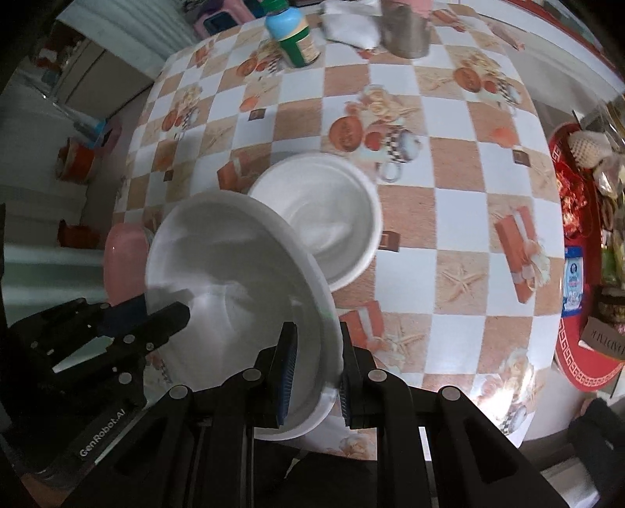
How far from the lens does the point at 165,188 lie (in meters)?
0.314

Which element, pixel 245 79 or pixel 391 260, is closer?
pixel 391 260

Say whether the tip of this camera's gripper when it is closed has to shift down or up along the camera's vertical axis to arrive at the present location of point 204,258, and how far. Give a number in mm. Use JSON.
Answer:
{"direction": "up", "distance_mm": 42}

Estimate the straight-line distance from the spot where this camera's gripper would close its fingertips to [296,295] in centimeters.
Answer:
2.4

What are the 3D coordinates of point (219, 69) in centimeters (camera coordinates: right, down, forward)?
(-17.4, -36.0, 30.3)

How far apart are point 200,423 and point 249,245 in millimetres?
98

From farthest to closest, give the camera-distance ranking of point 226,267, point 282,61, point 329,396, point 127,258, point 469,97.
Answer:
point 127,258 > point 282,61 > point 469,97 > point 226,267 > point 329,396

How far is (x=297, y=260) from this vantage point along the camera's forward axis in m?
0.086

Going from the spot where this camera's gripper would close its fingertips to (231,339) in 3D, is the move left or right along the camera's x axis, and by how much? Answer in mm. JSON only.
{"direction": "left", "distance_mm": 58}

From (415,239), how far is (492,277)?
93mm

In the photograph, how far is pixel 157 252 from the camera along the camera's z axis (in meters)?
0.123

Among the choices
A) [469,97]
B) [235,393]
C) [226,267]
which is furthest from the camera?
[469,97]

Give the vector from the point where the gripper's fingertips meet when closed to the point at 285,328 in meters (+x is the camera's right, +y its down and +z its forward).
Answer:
(-0.015, -0.008, -0.021)

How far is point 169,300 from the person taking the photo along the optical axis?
0.140 m

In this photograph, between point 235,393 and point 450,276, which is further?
point 450,276

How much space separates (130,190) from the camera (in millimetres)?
337

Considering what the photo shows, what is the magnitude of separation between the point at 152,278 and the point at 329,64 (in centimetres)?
34.0

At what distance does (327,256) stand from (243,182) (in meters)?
0.141

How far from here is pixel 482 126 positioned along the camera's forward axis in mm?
195

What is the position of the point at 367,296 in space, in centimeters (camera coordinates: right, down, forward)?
(5.2, 2.9, 23.3)

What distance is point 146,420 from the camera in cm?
4.8

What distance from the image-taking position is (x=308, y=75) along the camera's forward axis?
0.257 metres

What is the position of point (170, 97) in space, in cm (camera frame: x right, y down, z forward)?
(-29.1, -34.1, 33.0)

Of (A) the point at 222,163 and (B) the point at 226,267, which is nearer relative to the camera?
(B) the point at 226,267

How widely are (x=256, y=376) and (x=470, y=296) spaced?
21.8 cm

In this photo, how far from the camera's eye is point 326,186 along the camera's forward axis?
236mm

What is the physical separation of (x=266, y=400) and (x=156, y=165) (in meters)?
0.425
